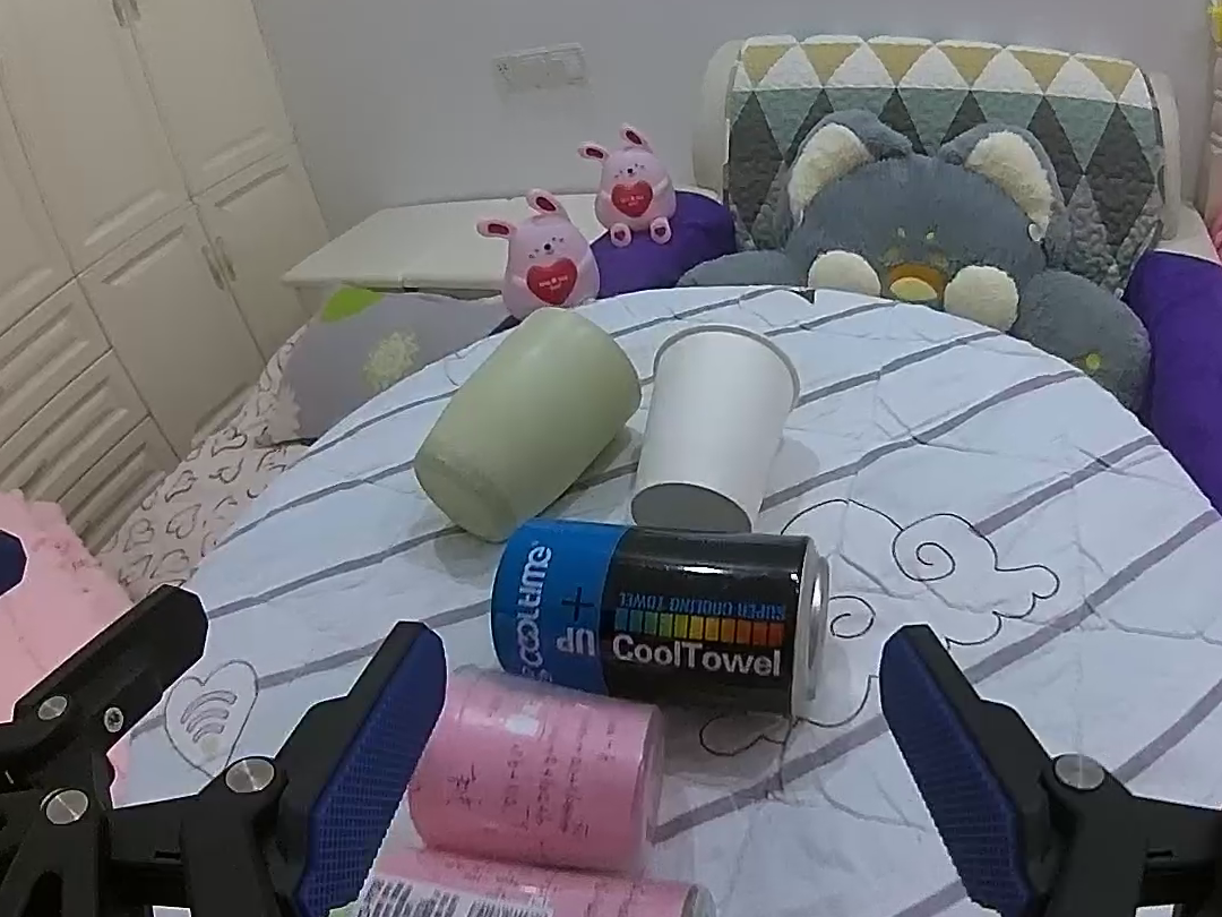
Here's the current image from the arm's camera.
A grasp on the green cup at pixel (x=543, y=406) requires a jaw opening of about 2.8 inches.
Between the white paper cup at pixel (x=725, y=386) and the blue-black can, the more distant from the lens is the white paper cup.
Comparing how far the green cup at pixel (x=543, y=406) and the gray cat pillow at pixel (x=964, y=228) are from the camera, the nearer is the green cup.
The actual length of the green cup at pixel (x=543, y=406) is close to 4.6 inches.
